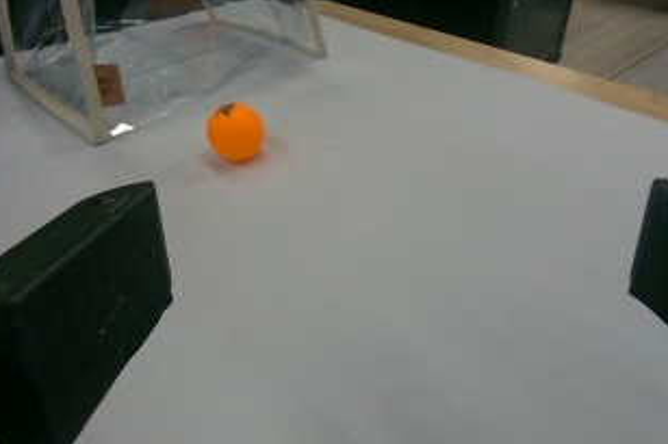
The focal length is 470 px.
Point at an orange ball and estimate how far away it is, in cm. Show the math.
Pixel: (233, 124)
Edges: (215, 111), (257, 152)
Apparent size = √((257 - 215)² + (152 - 111)²) = 59 px
Physical size ≈ 3.9 cm
Depth = focal length × physical size / apparent size = 470 × 3.9 / 59 = 31.1 cm
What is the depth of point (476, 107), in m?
0.403
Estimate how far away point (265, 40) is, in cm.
54.3
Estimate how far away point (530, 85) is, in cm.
43.3
